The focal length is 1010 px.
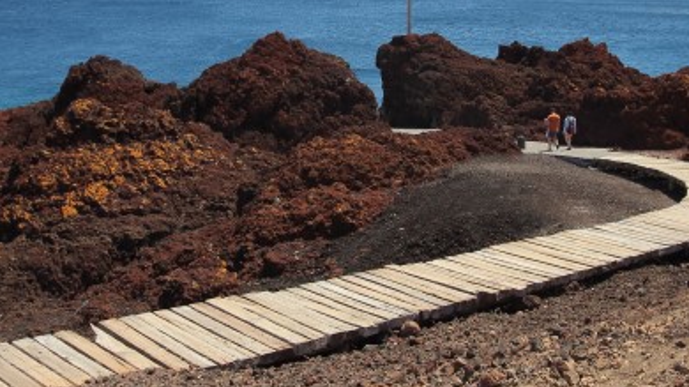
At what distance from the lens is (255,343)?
7745mm

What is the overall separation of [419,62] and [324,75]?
840cm

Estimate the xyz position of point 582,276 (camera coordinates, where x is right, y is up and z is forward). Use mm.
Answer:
(2148, -749, 9148)

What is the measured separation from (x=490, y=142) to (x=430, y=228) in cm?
402

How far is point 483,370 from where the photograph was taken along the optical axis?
6931mm

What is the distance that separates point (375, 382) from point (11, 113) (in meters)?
10.7

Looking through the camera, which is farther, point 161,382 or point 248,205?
point 248,205

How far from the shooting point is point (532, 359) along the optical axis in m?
7.21

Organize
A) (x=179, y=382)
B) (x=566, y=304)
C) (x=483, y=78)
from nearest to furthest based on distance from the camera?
(x=179, y=382) → (x=566, y=304) → (x=483, y=78)

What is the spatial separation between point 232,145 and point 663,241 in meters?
6.62

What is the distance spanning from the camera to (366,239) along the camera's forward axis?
1103 centimetres

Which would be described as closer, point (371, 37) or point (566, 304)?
point (566, 304)

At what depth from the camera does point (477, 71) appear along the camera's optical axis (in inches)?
953

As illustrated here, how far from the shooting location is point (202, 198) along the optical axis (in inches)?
503

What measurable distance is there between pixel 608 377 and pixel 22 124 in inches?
431

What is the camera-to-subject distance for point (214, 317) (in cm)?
845

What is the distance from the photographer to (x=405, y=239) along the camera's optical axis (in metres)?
10.8

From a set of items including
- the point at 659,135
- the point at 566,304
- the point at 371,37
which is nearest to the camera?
the point at 566,304

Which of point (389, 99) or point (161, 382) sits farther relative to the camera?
point (389, 99)

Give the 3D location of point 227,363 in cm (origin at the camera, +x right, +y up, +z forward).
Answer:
(-85, -123, 737)

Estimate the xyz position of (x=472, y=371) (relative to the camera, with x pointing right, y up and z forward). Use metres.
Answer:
(0.87, -1.21, 6.89)

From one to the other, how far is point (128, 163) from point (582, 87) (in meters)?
13.0

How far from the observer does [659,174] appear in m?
13.9
